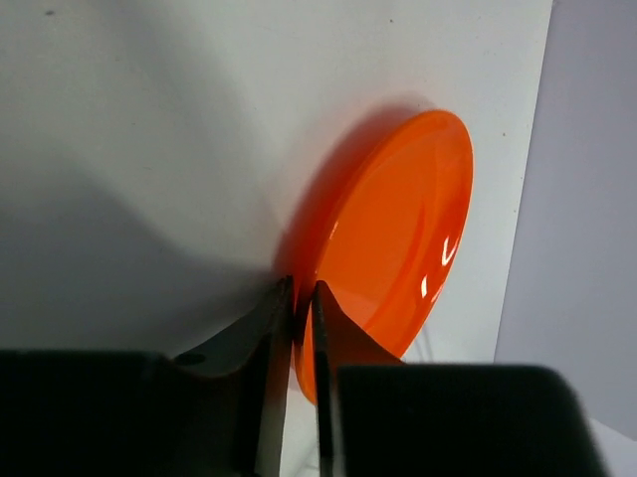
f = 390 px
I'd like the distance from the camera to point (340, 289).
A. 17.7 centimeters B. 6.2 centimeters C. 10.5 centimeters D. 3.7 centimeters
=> A. 17.7 centimeters
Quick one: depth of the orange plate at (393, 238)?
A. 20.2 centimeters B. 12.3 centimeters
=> A. 20.2 centimeters
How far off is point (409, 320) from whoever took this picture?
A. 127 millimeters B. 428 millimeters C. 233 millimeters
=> C. 233 millimeters
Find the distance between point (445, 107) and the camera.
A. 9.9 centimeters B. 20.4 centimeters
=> B. 20.4 centimeters
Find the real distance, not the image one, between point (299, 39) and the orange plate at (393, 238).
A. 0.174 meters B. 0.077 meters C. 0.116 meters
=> C. 0.116 meters
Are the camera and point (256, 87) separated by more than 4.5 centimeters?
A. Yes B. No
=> A. Yes
